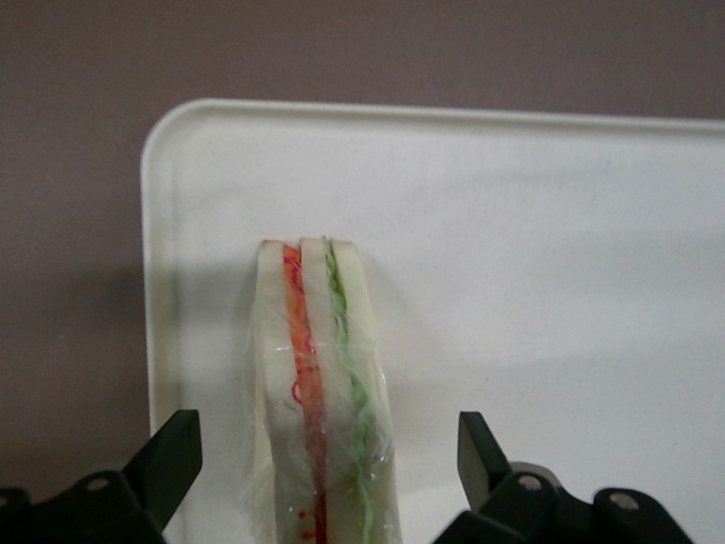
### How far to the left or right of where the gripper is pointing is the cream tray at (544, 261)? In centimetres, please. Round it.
Right by 11 centimetres.

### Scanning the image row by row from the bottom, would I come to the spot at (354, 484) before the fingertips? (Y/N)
Y.

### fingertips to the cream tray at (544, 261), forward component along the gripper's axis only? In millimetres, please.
76 millimetres.

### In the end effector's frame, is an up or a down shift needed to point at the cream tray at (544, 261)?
Up.

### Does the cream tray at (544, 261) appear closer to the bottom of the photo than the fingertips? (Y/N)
N.

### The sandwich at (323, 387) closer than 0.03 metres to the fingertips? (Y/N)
Y.

